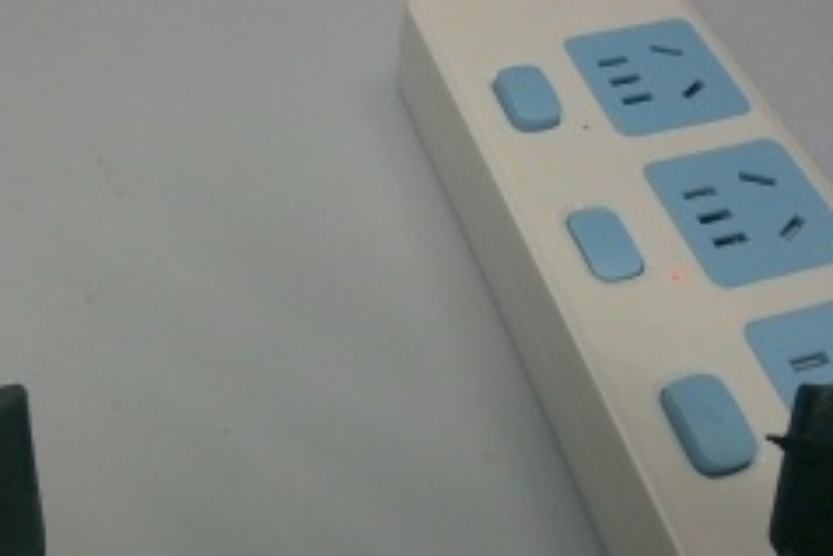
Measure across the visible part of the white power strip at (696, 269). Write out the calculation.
Physical span: about 7.7 cm
Endpoints: (535, 391), (820, 176)
Span in pixels = sqrt((820 - 535)^2 + (391 - 176)^2) = 357 px
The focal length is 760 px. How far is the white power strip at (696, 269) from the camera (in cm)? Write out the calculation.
Distance = focal length * physical span / span in pixels = 760 * 7.7 / 357 = 16.4 cm
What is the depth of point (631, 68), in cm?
17.8
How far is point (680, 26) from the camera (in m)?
0.186
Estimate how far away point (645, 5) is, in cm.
19.0
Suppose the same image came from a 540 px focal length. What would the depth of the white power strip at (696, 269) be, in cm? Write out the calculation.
Distance = focal length * physical span / span in pixels = 540 * 7.7 / 357 = 11.6 cm
